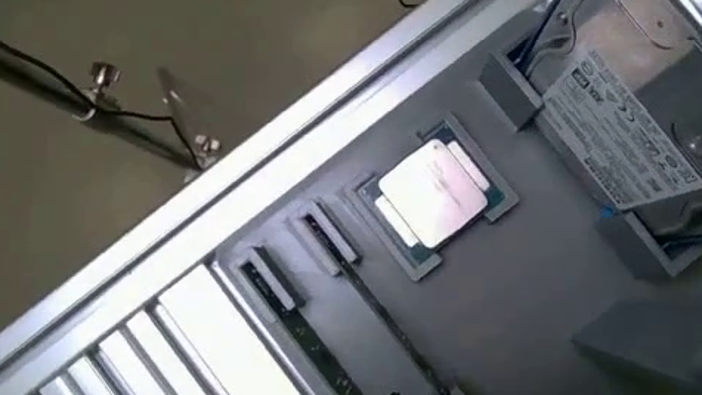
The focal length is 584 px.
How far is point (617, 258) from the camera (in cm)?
28.4
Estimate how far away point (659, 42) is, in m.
0.163
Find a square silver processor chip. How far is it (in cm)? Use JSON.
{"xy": [436, 194], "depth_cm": 27.6}
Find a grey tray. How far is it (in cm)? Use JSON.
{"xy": [541, 299], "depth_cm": 28.5}
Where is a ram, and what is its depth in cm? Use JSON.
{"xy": [392, 330], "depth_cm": 28.7}
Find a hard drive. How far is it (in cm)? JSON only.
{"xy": [674, 92], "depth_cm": 17.2}
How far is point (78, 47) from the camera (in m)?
1.205
